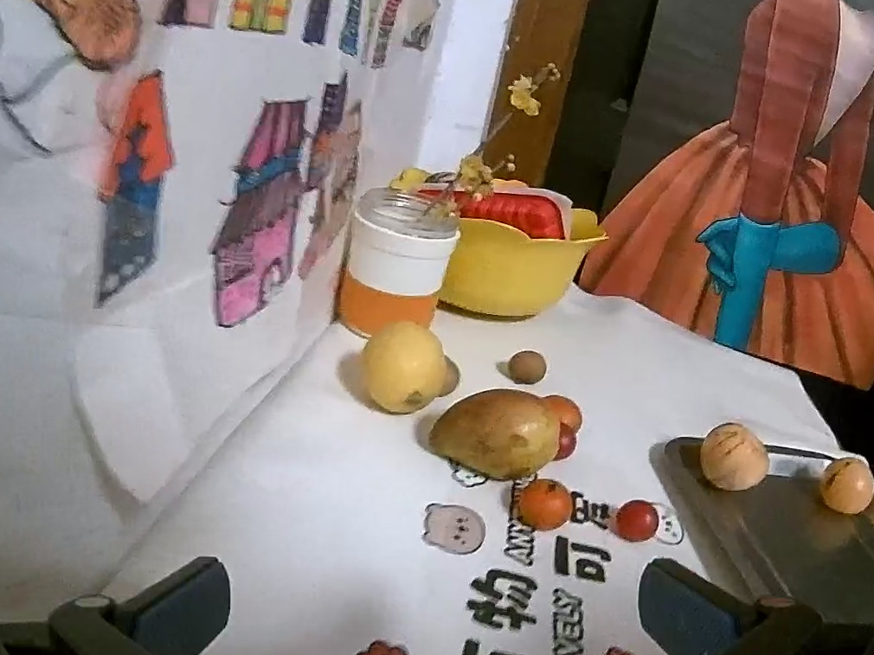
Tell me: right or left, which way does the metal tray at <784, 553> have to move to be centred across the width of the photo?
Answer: Left.
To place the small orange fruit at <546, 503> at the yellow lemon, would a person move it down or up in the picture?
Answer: Up.
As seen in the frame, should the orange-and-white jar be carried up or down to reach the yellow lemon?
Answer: Down.
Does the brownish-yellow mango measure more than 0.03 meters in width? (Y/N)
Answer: Y.
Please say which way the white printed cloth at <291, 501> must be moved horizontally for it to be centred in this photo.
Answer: Right.
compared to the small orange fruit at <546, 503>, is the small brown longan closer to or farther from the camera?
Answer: Farther.
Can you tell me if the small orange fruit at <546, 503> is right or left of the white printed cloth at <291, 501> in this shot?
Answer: Right.
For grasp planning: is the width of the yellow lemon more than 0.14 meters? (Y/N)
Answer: N.
